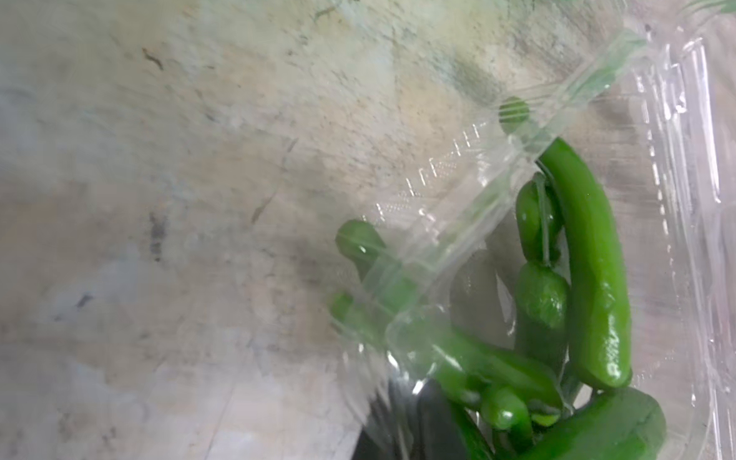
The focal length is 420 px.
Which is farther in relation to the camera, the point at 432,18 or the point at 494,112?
the point at 494,112

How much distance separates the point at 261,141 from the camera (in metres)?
0.126

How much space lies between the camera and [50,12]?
0.099 metres

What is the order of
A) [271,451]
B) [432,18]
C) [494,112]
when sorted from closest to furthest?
[271,451] → [432,18] → [494,112]

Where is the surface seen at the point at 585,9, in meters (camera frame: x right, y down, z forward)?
(0.124, -0.117, 0.213)

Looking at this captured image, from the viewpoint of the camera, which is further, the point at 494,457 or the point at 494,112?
the point at 494,112

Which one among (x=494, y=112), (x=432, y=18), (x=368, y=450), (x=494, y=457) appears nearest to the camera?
(x=368, y=450)

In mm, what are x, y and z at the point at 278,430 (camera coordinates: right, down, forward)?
(-25, 55, 137)

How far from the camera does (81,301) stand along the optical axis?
0.356 feet

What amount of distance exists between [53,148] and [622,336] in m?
0.159

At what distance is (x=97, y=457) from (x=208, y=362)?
28 mm

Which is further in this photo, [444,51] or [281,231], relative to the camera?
[444,51]

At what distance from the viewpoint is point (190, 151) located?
0.383 ft

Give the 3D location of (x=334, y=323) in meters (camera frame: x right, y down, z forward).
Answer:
(-0.010, 0.027, 0.144)

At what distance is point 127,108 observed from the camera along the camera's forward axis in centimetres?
10.9

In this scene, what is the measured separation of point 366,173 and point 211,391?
0.075 metres

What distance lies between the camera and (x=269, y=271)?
0.430 ft

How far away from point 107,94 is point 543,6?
0.191 m

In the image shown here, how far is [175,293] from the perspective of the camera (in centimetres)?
11.9

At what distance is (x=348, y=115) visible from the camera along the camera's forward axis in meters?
0.141

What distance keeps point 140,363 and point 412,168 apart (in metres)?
0.099

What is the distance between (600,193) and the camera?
0.135 m

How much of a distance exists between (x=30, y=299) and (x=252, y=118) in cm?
6.3
